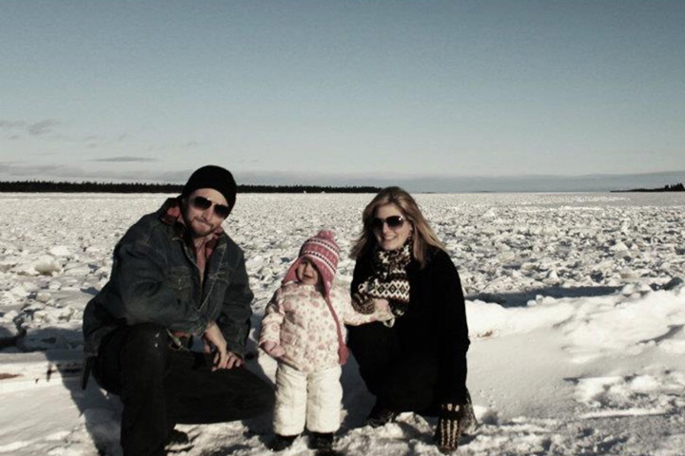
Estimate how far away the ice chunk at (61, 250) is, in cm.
909.0
